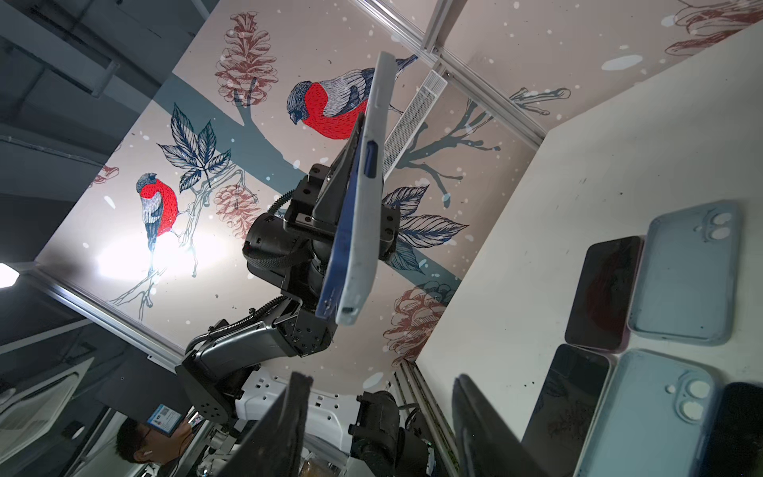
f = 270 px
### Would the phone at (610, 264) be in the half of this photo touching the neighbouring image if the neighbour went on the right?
yes

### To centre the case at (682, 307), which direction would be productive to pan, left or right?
right

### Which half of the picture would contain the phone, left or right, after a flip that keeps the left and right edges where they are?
right

